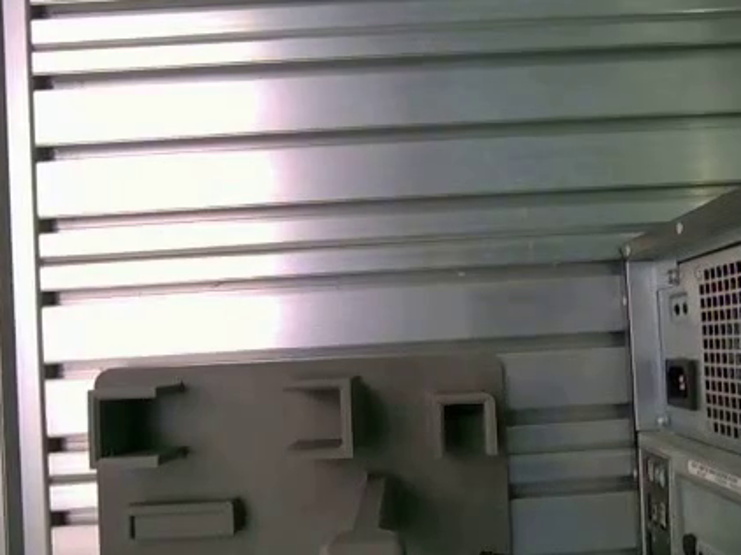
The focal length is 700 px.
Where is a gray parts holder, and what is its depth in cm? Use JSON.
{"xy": [285, 503], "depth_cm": 36.8}
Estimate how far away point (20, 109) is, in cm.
37.9
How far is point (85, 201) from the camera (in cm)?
37.9
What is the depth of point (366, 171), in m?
0.383
